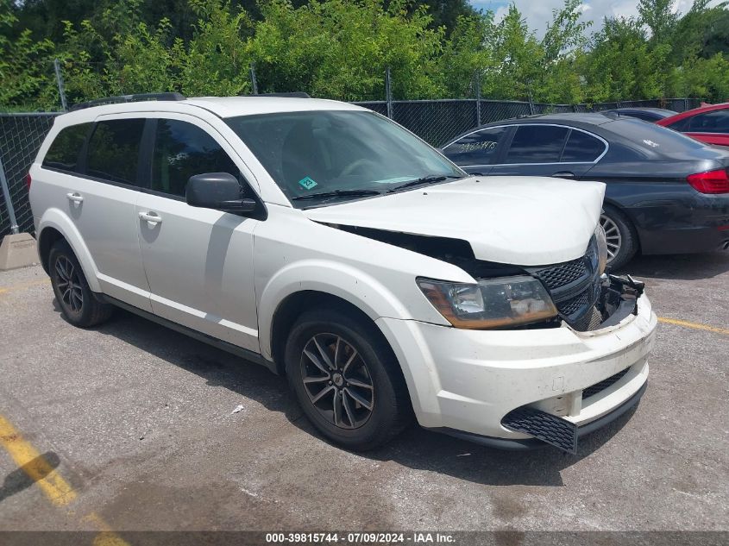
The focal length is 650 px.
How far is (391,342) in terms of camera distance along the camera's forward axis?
121 inches

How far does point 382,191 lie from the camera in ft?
12.8

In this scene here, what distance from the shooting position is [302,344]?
11.7 feet

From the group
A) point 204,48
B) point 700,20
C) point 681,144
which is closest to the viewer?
point 681,144

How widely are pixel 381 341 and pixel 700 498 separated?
1.63m

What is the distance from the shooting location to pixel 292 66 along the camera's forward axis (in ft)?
36.3

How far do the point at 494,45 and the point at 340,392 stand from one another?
13.1 metres

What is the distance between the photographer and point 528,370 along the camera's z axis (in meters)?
2.88

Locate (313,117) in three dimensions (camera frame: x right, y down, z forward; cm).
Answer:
(-34, -104, 434)

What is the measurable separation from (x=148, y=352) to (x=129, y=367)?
12.2 inches

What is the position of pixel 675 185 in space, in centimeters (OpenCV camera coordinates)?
(301, -85, 625)

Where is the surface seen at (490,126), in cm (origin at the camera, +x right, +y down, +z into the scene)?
(152, -177, 780)

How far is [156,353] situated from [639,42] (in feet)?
77.9

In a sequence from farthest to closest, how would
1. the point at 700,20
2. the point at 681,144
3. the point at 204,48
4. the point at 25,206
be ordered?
the point at 700,20 → the point at 204,48 → the point at 25,206 → the point at 681,144

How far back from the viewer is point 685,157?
644 cm

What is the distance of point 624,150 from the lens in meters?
6.65

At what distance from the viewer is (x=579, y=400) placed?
120 inches

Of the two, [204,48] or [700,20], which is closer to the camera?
[204,48]

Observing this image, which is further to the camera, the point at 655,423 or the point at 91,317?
the point at 91,317

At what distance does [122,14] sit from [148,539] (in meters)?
12.1

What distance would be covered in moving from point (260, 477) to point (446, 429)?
0.99 meters

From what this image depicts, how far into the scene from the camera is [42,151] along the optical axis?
5766 millimetres

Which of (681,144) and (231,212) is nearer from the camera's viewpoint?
(231,212)
